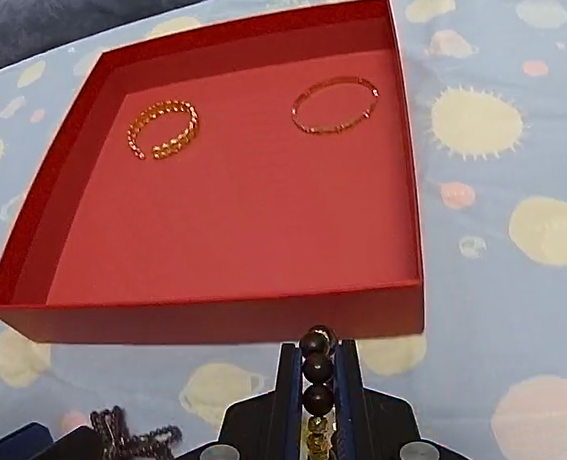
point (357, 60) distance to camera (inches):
14.3
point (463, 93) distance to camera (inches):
12.4
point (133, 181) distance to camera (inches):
13.7
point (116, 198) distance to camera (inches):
13.5
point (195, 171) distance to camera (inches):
13.3
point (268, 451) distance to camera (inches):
3.2
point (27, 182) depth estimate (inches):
15.3
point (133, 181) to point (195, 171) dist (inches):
2.0
